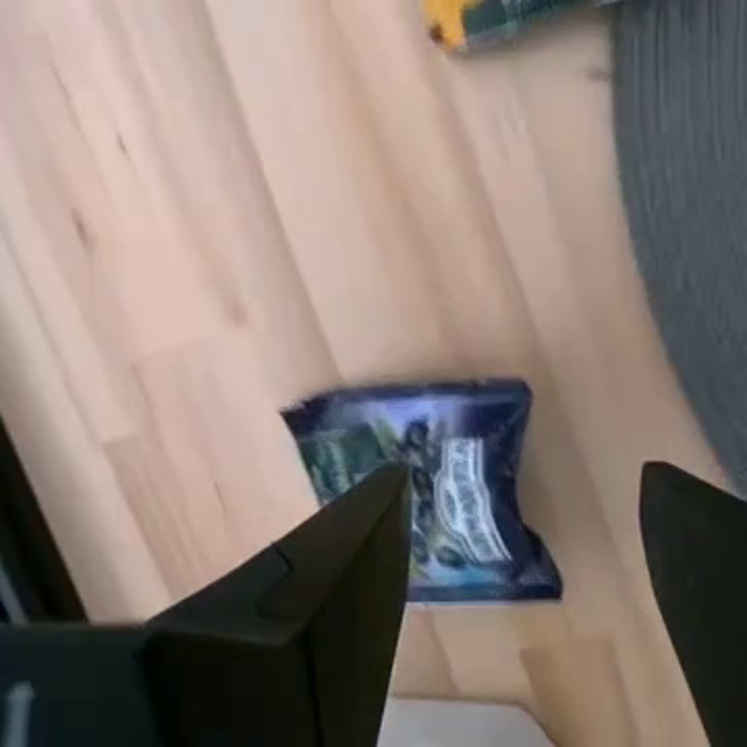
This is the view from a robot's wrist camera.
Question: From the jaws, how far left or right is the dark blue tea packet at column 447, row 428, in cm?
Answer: left 1.5

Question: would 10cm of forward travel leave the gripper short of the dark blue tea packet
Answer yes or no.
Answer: No

